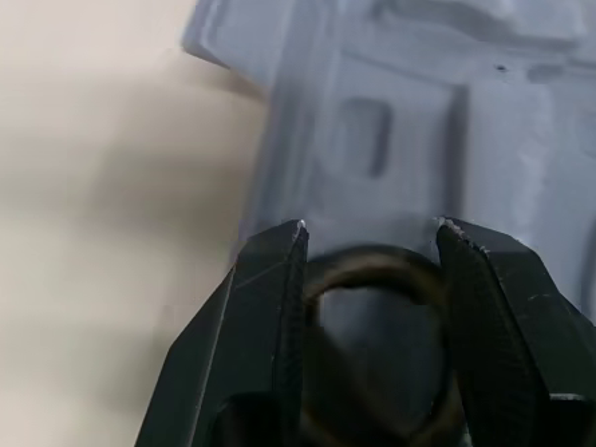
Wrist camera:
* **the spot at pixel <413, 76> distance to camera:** 130 millimeters
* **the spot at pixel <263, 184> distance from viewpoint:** 111 millimeters
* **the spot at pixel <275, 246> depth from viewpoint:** 85 millimeters
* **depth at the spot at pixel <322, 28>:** 134 millimeters
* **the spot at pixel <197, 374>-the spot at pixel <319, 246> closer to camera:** the spot at pixel <197, 374>
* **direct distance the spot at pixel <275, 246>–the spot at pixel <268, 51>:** 55 millimeters
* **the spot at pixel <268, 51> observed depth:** 119 millimeters
